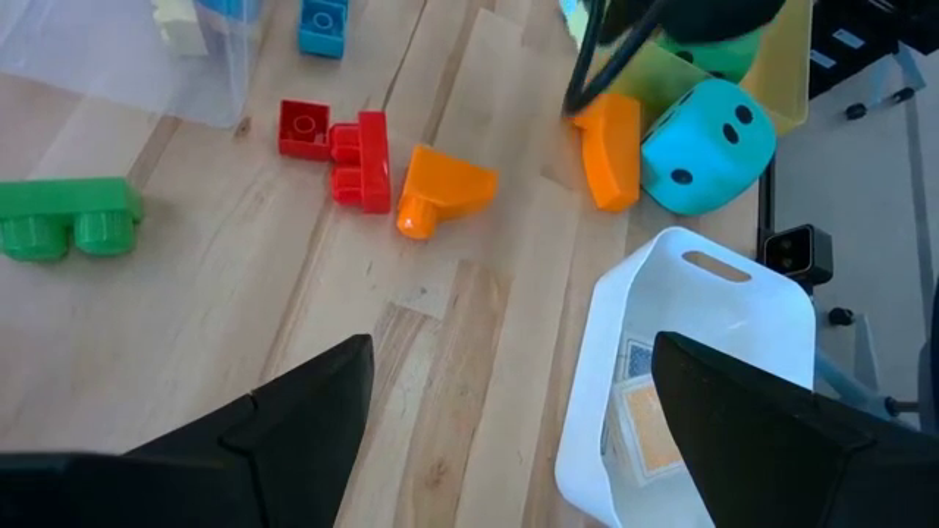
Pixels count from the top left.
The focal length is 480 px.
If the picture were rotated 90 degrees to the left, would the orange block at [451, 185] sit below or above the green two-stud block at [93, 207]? Above
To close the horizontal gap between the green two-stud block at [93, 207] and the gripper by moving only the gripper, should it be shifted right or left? Left
